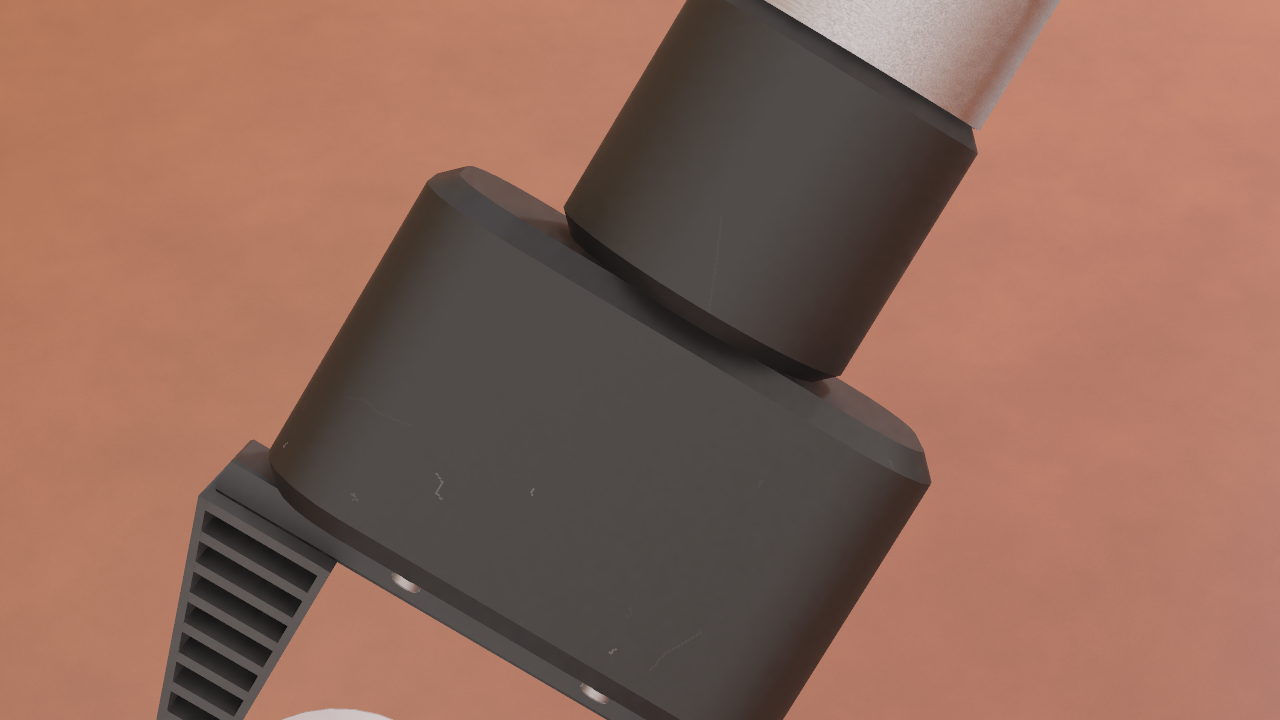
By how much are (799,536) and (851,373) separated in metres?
0.588

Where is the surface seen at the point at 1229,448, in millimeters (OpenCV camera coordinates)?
(212, 32, 942)

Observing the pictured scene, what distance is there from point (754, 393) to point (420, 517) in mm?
54

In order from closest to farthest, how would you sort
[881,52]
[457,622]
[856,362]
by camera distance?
[881,52], [457,622], [856,362]

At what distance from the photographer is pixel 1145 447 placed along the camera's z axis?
943 millimetres

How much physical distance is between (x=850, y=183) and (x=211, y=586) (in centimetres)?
12.1

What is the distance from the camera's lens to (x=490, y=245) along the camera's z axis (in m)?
0.390

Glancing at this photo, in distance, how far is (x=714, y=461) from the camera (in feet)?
1.292

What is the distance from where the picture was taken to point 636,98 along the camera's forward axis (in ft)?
1.321

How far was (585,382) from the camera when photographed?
1.288 feet

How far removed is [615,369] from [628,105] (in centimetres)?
4.3

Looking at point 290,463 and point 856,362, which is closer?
point 290,463

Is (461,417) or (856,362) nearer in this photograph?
(461,417)

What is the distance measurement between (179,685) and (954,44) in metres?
0.157

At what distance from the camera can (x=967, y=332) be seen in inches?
39.26

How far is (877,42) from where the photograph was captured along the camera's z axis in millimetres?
384

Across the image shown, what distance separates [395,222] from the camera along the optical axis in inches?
41.80

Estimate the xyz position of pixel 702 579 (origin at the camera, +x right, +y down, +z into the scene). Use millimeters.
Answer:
(9, 33, 397)

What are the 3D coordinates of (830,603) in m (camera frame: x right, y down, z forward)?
(0.029, 0.037, 0.401)

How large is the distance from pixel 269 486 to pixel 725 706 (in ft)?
0.260

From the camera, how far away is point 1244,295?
1011 mm

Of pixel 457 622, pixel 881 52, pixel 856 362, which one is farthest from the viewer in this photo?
pixel 856 362

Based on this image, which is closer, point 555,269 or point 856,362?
point 555,269
